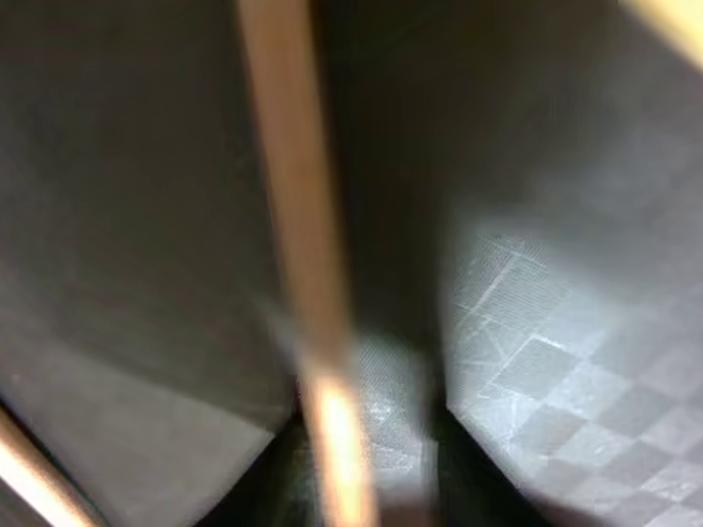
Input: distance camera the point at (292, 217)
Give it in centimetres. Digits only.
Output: 6.8
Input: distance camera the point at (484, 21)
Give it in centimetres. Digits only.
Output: 5.6
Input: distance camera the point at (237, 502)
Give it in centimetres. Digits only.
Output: 5.8
